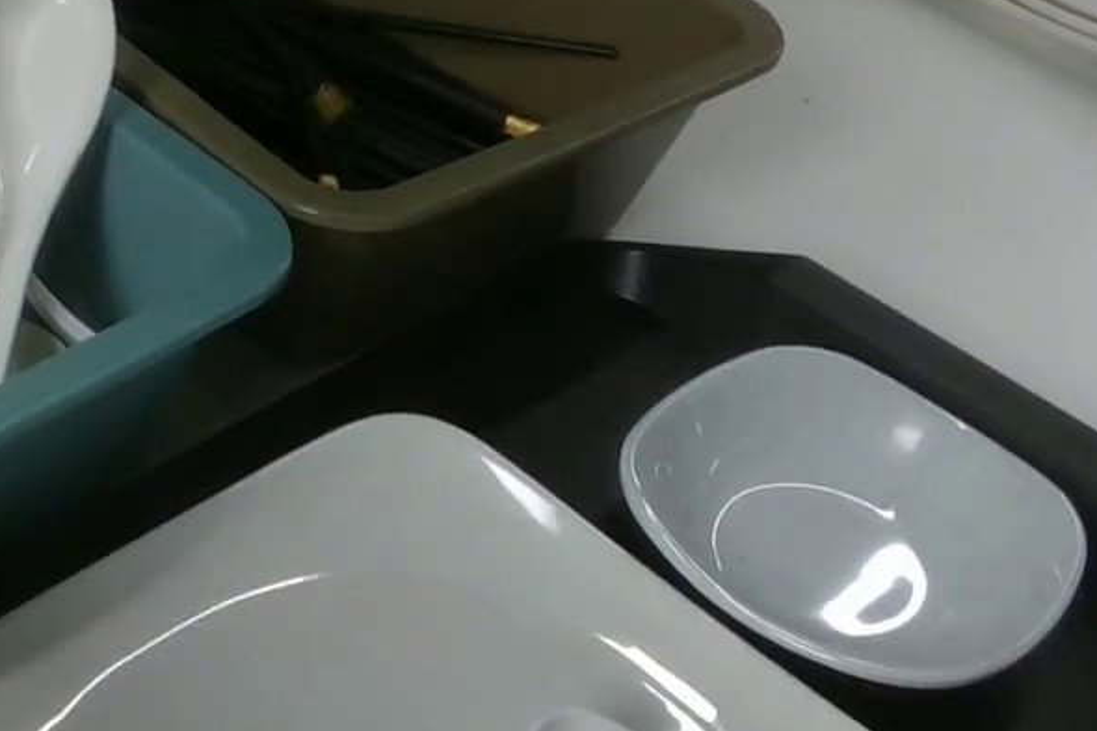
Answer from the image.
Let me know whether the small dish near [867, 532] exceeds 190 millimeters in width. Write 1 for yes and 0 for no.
0
